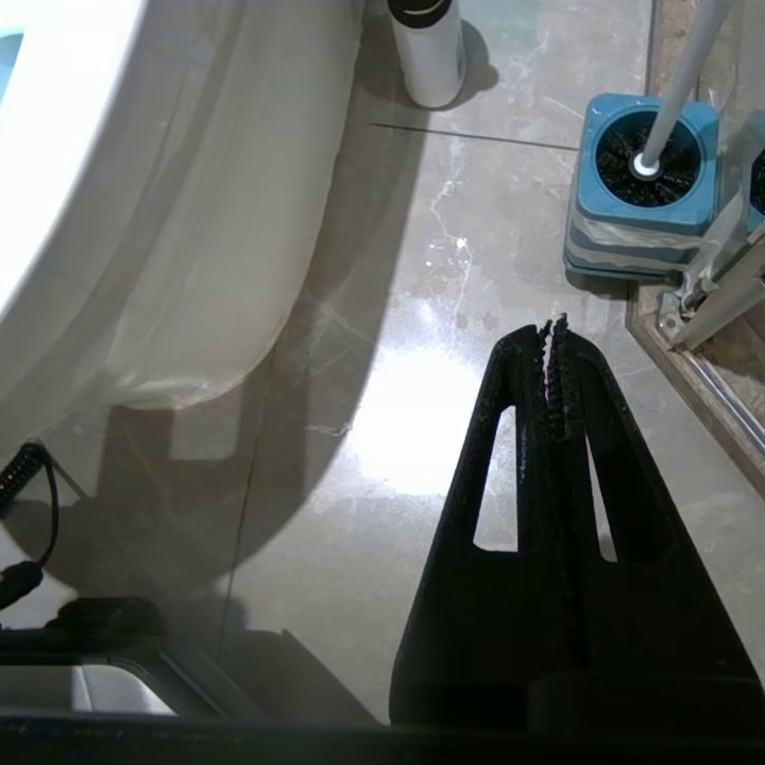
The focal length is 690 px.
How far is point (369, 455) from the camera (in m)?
0.650
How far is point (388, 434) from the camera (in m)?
0.652
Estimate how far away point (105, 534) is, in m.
0.648
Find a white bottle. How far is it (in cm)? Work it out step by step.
Pixel: (437, 70)
Endpoints: (398, 56), (462, 45)
Apparent size = √((462 - 398)² + (56 - 45)²) = 65 px
Actual size ≈ 5.9 cm
Depth = focal length × actual size / apparent size = 690 × 5.9 / 65 = 62.6 cm
